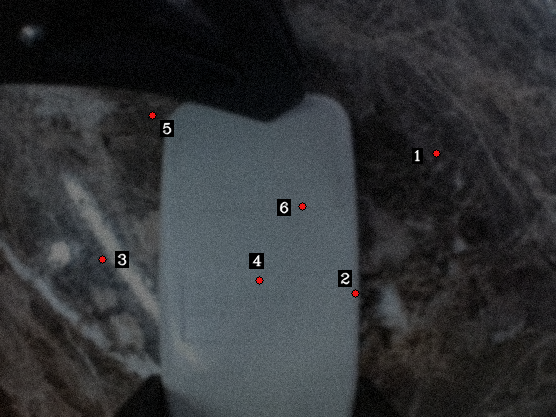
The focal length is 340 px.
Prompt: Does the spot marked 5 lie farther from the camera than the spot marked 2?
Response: yes

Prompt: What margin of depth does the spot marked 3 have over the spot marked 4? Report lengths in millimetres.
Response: 21mm

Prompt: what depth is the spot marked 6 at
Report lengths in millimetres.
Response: 86mm

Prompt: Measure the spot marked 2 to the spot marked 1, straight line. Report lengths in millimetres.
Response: 57mm

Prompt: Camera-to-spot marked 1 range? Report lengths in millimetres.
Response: 107mm

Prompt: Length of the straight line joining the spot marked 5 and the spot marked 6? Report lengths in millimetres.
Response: 64mm

